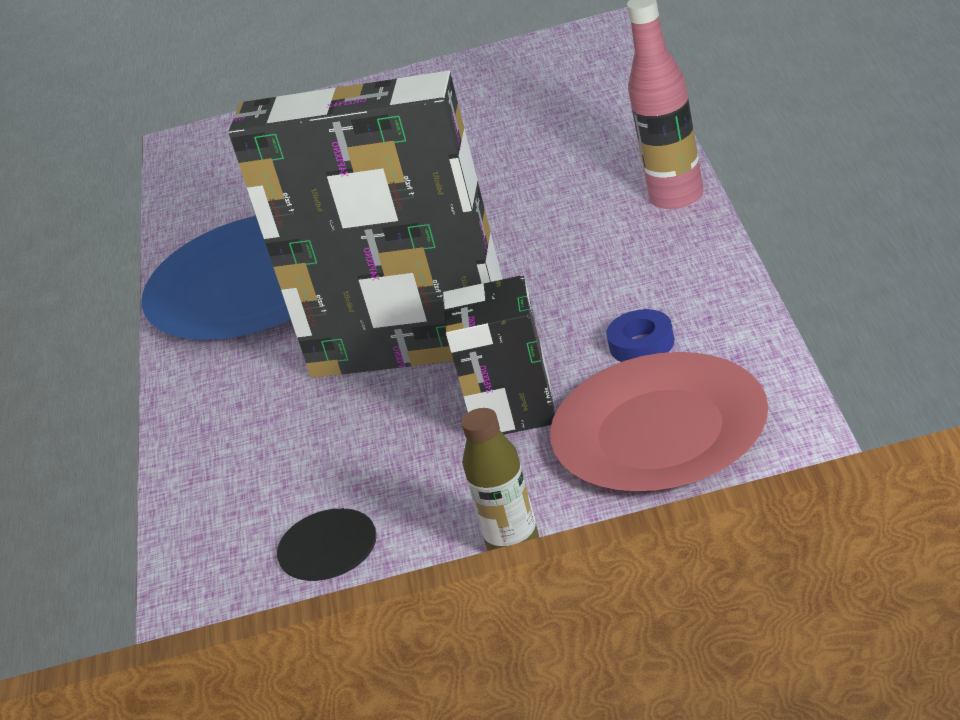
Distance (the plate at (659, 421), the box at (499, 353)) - 0.16 metres
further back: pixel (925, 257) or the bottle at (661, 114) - pixel (925, 257)
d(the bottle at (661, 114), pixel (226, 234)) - 0.53 metres
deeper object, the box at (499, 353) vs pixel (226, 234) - pixel (226, 234)
